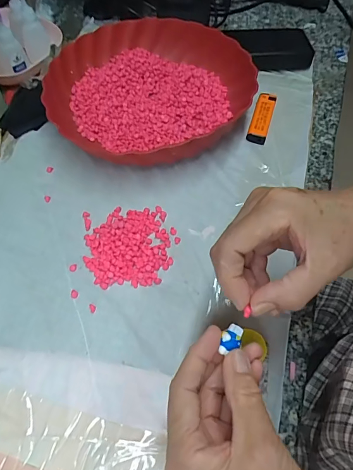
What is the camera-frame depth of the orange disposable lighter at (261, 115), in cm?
43.2
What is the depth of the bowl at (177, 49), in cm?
43.4
